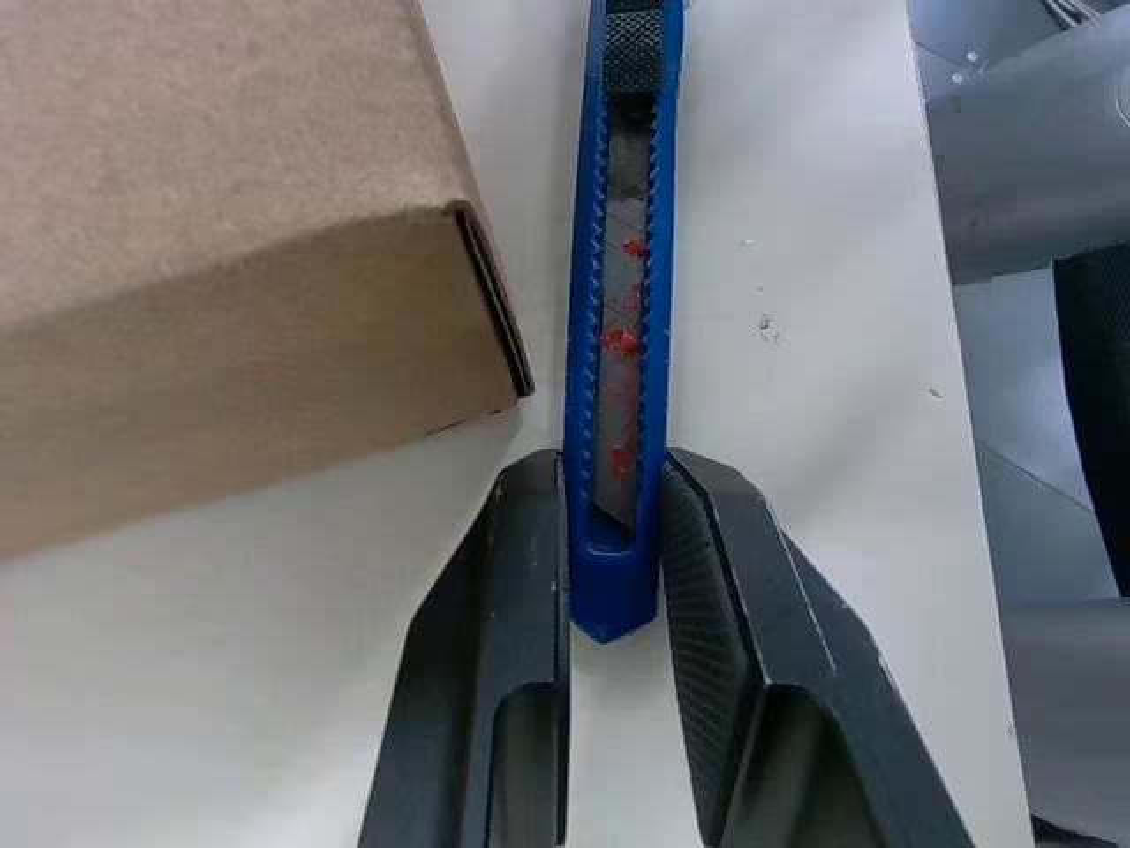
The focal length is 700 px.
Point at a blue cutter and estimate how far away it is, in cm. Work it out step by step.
Location: (625, 168)
Endpoints: (568, 318), (669, 322)
Apparent span = √((669 - 568)² + (322 - 318)²) = 101 px
Physical span ≈ 1.5 cm
Distance from the camera = focal length × physical span / apparent span = 700 × 1.5 / 101 = 10.4 cm
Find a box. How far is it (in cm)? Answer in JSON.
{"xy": [253, 292], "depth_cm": 5.8}
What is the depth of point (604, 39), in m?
0.112
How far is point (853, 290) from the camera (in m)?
0.112
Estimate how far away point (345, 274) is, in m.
0.060
